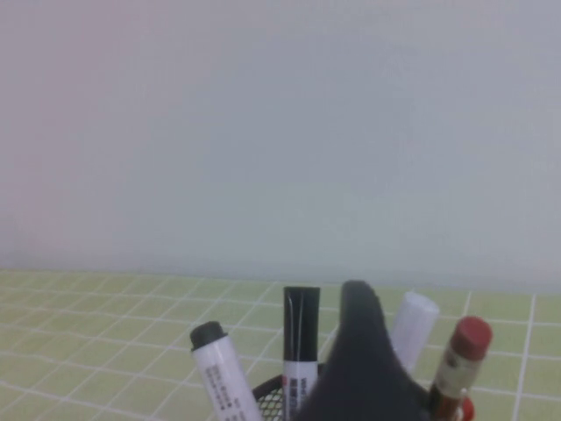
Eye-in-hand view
how far apart the black-capped marker at [300, 326] and the spot at [379, 89]
10 inches.
